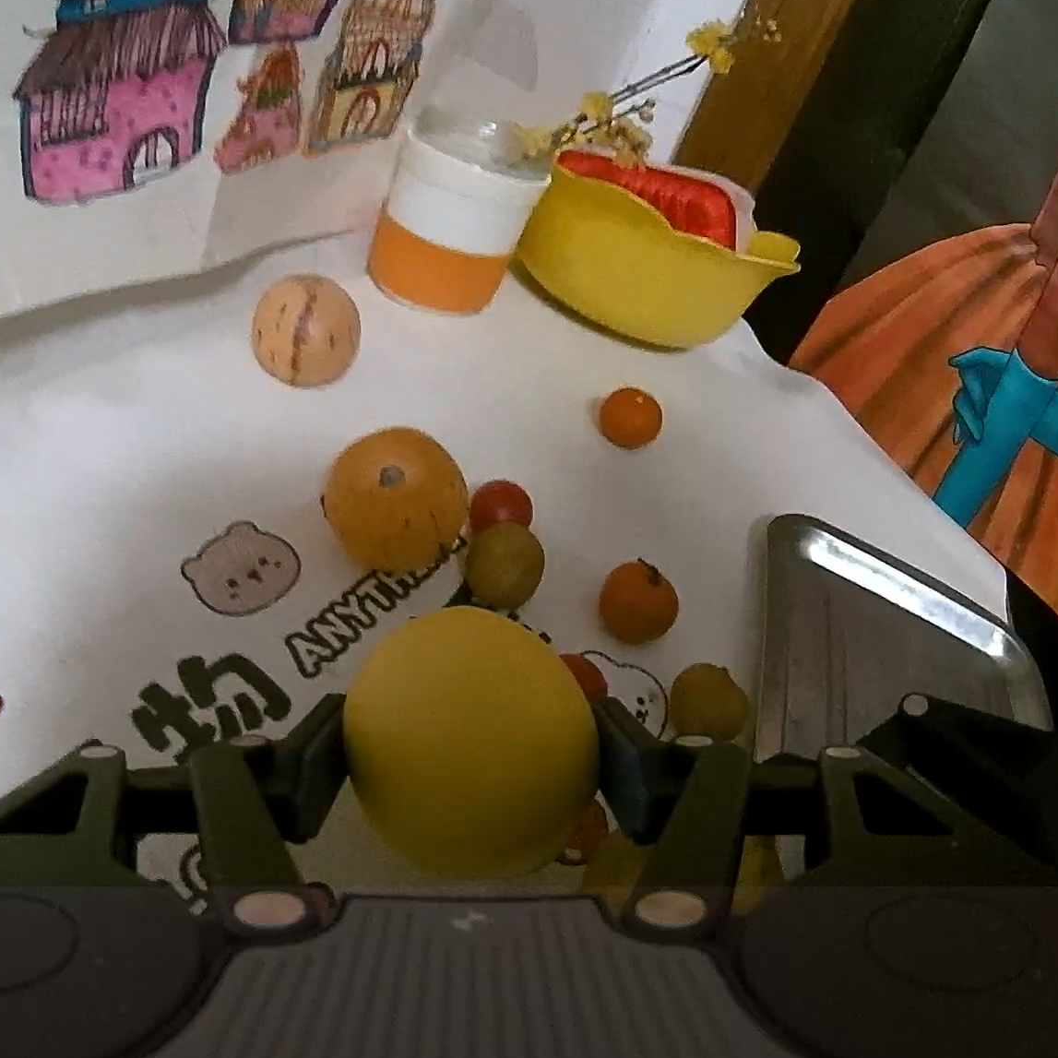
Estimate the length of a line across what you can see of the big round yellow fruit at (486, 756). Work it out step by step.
Real size ≈ 4.8 cm
Edge pixels: (354, 680), (582, 811)
Apparent size = sqrt((582 - 354)^2 + (811 - 680)^2) = 263 px
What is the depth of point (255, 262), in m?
0.31
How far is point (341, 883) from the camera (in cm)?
15.4
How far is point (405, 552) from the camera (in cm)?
21.2
